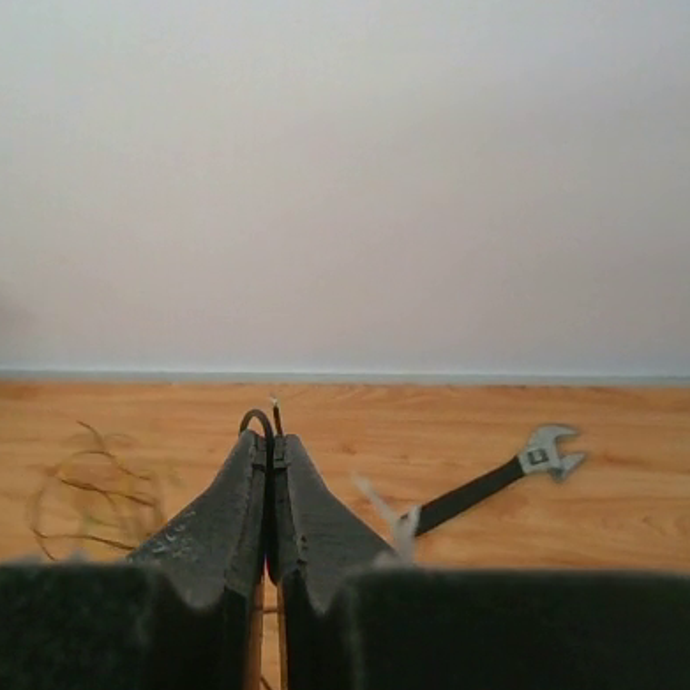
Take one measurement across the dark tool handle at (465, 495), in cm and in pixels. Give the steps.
True size ≈ 10.9 cm
Endpoints: (418, 523), (519, 465)
Size in pixels = √((519 - 418)² + (523 - 465)²) = 116 px
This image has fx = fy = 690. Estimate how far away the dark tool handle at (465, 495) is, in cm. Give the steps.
Depth = focal length · true size / size in pixels = 690 · 10.9 / 116 = 64.8 cm
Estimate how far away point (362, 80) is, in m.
0.528
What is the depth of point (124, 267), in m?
0.741
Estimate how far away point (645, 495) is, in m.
0.593
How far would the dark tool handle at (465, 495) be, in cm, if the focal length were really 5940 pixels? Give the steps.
Depth = focal length · true size / size in pixels = 5940 · 10.9 / 116 = 558.2 cm
